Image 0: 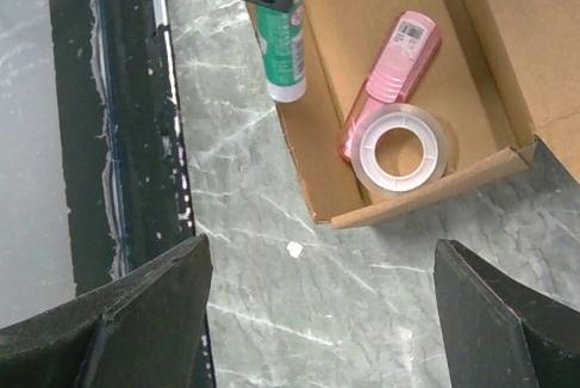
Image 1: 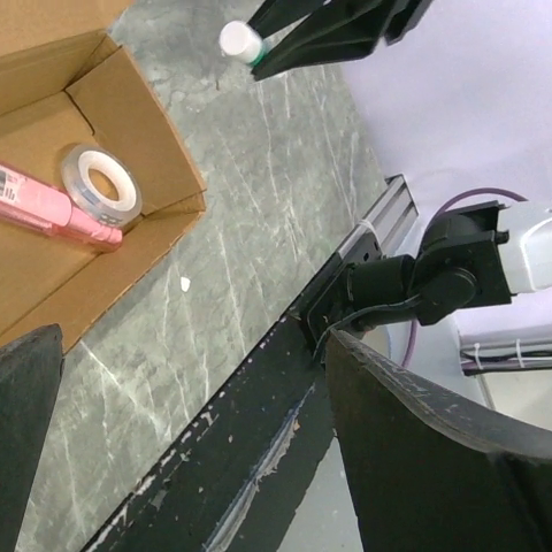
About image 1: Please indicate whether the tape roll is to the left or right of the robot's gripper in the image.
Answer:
left
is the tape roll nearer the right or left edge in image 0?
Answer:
right
